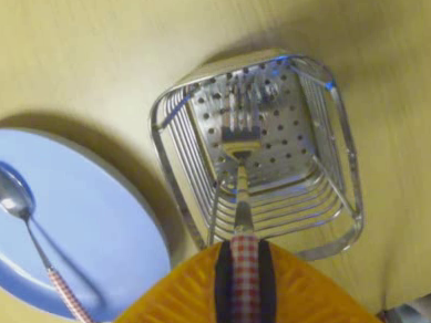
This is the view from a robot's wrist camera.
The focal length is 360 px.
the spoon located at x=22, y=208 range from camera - 27 cm
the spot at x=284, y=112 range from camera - 23 cm
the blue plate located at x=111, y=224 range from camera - 28 cm
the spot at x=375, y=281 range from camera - 30 cm
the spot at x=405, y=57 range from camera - 22 cm
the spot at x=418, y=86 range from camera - 23 cm
